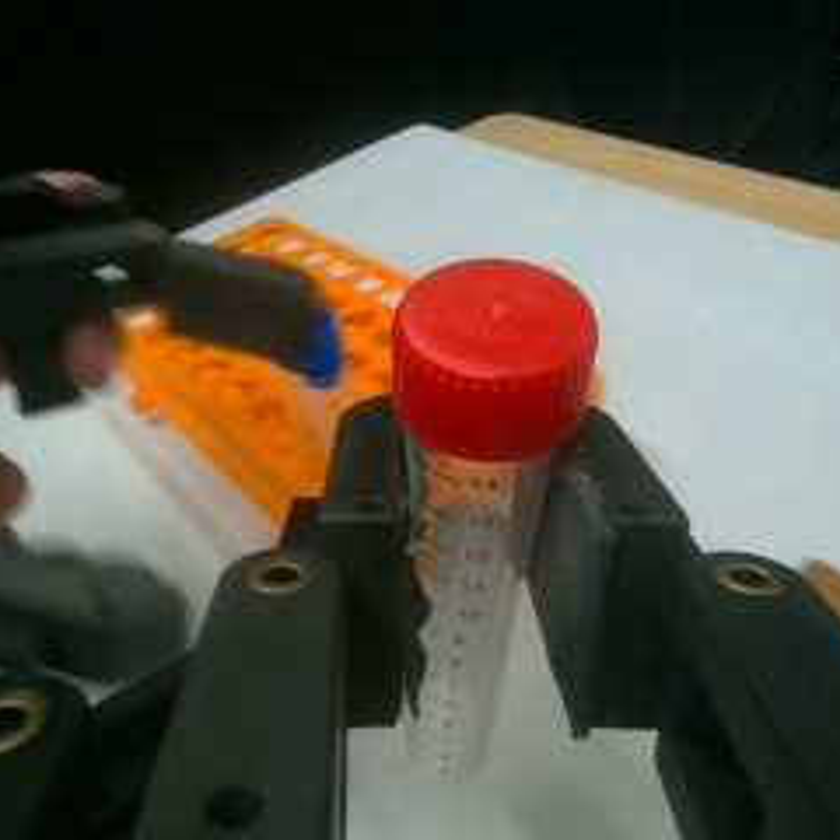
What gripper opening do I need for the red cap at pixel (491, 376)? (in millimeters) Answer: I'd estimate 17 millimeters.
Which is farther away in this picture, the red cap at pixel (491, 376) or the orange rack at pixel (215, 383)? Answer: The orange rack.
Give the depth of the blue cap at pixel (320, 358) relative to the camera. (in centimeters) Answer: 20.9 centimeters.
